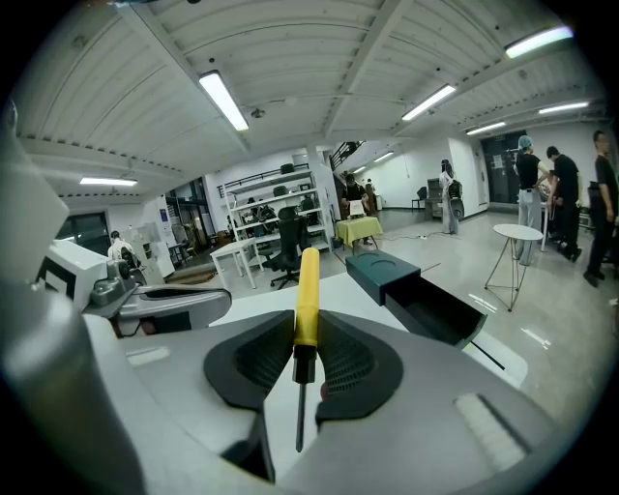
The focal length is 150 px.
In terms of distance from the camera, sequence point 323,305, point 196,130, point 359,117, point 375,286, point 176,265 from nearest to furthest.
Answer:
1. point 375,286
2. point 323,305
3. point 196,130
4. point 359,117
5. point 176,265

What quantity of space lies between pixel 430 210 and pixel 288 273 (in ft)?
15.474

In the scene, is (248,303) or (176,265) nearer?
(248,303)

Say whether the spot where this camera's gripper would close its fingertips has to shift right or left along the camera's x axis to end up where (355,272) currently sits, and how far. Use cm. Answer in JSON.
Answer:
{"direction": "right", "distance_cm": 17.3}

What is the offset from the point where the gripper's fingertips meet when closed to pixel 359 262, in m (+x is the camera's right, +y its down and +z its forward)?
(0.191, 0.023, 0.400)

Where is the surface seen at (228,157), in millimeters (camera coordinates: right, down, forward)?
(-1991, -2119, 3095)

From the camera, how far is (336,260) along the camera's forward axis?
9.008ft

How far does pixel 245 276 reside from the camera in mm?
2885

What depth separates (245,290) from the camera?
2315 mm

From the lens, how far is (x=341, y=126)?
9.652 ft

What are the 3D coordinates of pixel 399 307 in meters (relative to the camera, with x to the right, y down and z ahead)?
(0.211, 0.153, 0.286)

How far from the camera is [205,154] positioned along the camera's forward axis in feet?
8.709

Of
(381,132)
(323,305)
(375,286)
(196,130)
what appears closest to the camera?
(375,286)

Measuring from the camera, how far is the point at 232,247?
2376 millimetres

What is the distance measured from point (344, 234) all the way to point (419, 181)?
12.276 feet

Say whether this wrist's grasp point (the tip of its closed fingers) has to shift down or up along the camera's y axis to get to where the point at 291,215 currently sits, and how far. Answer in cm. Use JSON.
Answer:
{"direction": "up", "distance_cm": 38.7}

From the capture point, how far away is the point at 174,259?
4007mm

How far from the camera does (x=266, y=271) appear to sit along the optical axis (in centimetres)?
295.8

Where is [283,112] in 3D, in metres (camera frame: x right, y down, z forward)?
(-0.441, -2.341, 2.117)

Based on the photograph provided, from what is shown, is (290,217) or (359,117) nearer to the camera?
(290,217)

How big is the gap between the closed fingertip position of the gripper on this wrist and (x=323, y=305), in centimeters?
37.5

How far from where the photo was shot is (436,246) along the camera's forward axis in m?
2.210

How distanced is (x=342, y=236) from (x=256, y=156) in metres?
2.865

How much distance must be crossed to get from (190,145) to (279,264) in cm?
292.9

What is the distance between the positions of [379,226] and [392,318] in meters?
2.569

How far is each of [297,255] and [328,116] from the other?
290.7 cm
